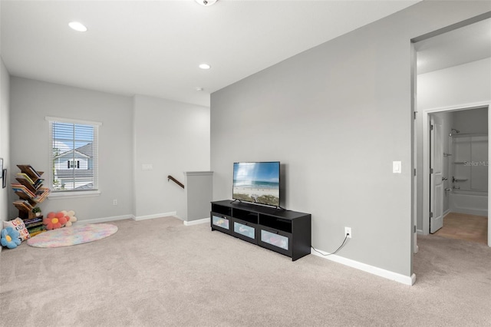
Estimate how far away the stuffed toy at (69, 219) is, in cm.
452.0
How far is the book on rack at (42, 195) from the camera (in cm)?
416.0
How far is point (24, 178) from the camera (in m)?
3.928
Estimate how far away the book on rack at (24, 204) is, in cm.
394.7
